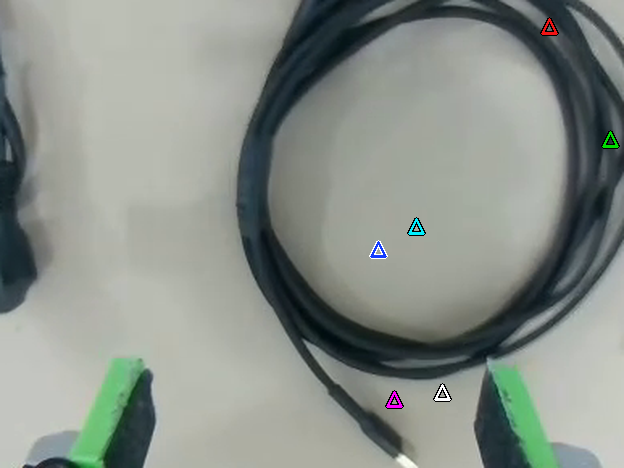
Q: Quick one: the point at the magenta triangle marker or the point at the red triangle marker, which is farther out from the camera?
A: the point at the magenta triangle marker
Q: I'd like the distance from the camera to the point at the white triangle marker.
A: 25.8 centimetres
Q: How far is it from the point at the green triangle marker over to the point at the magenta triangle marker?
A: 14.9 centimetres
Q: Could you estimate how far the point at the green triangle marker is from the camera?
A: 21.3 centimetres
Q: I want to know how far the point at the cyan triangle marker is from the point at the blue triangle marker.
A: 1.8 centimetres
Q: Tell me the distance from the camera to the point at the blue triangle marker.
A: 23.9 centimetres
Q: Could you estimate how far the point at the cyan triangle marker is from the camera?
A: 23.5 centimetres
